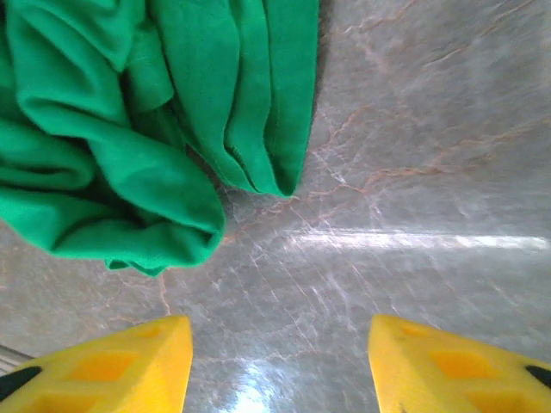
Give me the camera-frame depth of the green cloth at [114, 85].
11.9cm.
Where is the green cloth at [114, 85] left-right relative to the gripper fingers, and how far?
Left: 5.9cm.
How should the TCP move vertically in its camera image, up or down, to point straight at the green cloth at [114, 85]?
Up.
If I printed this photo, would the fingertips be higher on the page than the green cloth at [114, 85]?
No.
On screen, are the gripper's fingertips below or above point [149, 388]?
Above.
